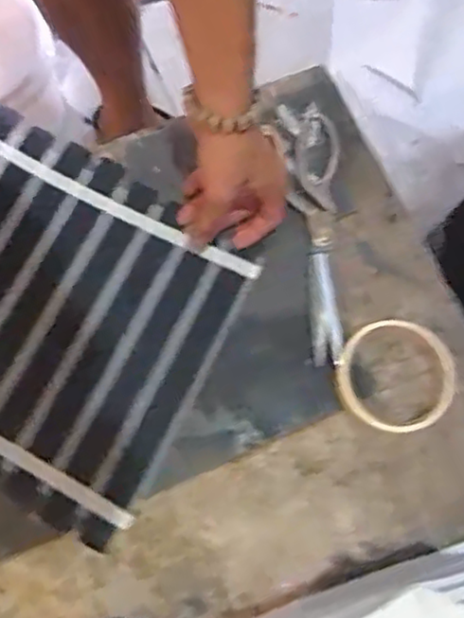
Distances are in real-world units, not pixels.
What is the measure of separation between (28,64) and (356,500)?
64.5 centimetres

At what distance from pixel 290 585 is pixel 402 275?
0.268 m

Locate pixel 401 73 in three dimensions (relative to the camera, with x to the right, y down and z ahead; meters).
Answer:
(0.270, -0.378, 1.031)

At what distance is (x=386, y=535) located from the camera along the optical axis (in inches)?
21.69

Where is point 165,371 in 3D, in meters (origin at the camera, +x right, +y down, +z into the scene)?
(-0.058, 0.051, 0.579)

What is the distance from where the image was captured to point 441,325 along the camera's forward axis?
57.4 cm

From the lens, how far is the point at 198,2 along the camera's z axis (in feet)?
1.307

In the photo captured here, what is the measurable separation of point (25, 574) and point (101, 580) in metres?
0.060

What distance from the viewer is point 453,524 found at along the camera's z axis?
55.5 cm

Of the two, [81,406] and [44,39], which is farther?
[44,39]

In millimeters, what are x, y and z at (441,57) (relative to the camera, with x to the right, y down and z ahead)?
(334, -404, 1031)

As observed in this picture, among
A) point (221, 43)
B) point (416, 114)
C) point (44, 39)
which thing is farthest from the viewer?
point (416, 114)

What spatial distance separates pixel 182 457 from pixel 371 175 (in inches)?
11.83

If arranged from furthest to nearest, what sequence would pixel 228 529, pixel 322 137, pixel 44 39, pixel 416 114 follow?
pixel 416 114 > pixel 44 39 > pixel 322 137 > pixel 228 529

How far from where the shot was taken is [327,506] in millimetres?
552

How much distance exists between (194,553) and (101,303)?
218 mm

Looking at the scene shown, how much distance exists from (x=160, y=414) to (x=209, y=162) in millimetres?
217

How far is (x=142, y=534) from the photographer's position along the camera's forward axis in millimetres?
553

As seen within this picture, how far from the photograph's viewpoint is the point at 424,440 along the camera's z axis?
0.561 meters

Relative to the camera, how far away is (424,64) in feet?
3.382

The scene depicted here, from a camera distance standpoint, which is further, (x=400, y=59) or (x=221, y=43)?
(x=400, y=59)

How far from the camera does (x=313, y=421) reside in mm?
563

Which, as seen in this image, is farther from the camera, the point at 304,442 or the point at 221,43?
the point at 304,442
